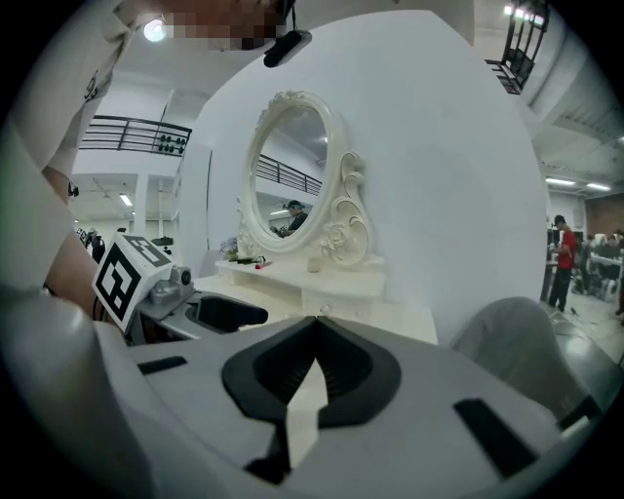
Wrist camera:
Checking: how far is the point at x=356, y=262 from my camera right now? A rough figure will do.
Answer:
38cm
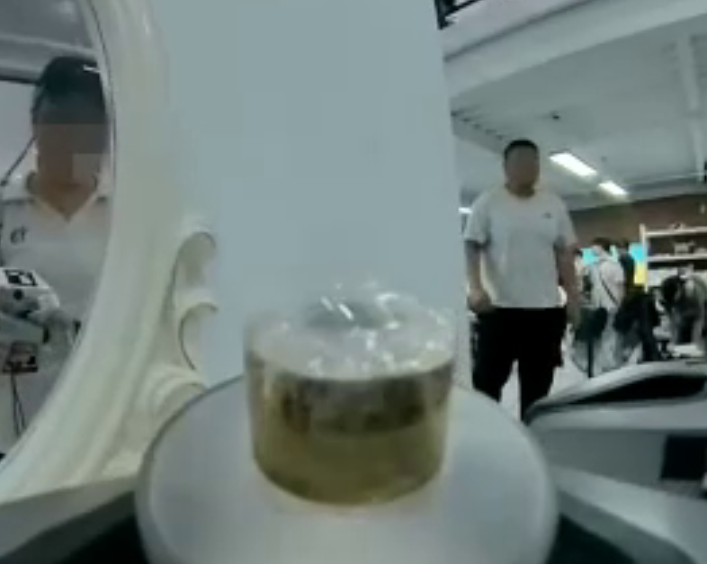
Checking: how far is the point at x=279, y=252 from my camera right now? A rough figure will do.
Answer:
45cm
